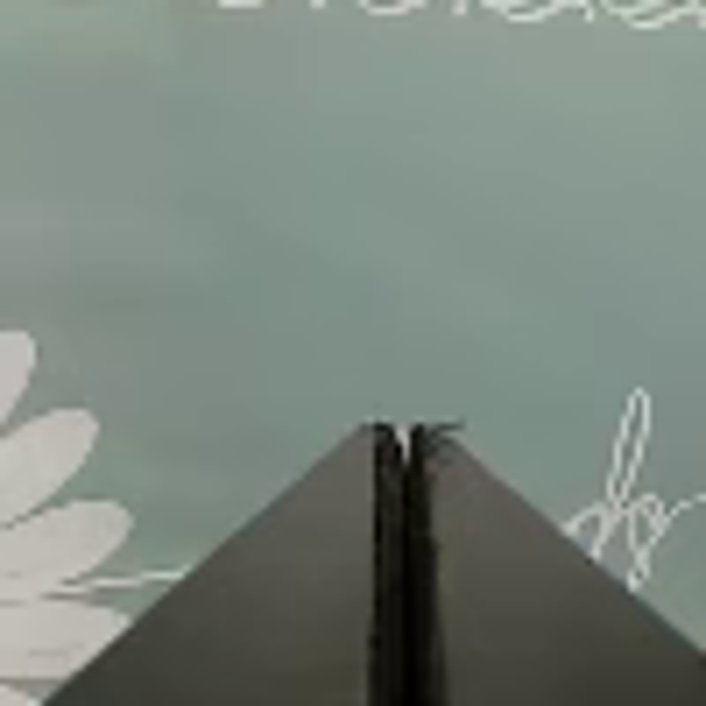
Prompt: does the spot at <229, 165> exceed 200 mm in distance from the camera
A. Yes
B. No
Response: A

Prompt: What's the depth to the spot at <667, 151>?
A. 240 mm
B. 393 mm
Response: B

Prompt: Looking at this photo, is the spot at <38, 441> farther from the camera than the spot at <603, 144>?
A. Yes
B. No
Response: B

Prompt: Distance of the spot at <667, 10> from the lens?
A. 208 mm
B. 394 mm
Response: B

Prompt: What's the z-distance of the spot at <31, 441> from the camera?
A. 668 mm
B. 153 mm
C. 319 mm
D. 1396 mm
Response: C

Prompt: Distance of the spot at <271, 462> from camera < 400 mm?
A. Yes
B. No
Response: A

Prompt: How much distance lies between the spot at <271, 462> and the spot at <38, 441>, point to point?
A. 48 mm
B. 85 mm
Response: A

